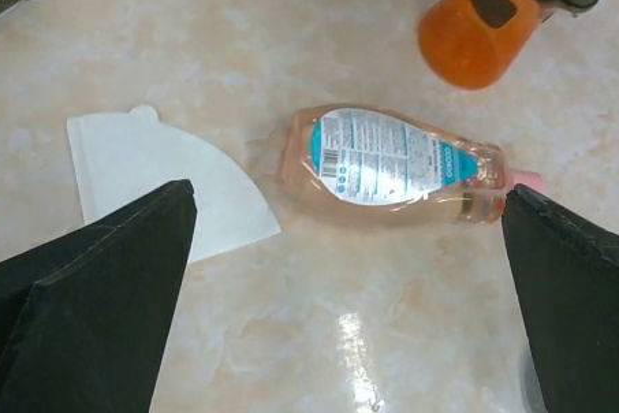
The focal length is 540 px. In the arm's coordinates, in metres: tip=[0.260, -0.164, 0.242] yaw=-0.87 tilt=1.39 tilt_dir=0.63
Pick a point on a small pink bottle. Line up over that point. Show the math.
Small pink bottle: pixel (357, 163)
Spot straight below the gripper: (221, 321)
Gap right in the image ≈ 0.069 m
Gap up in the image ≈ 0.096 m
Image right, in the arm's axes = (cos(yaw), sin(yaw)) = (cos(-0.87), sin(-0.87)) = (0.645, -0.764)
Image up, in the arm's axes = (-sin(yaw), cos(yaw)) = (0.764, 0.645)
Move = gap right × image right + gap up × image up = 0.069 × (0.645, -0.764) + 0.096 × (0.764, 0.645) = (0.118, 0.009) m
Target = tip + move = (0.260, -0.164) + (0.118, 0.009) = (0.378, -0.155) m
Distance to move = √(0.118² + 0.009²) = 0.118 m
Lined up to begin with (within 0.02 m)? 0.118 ≥ 0.02, so no
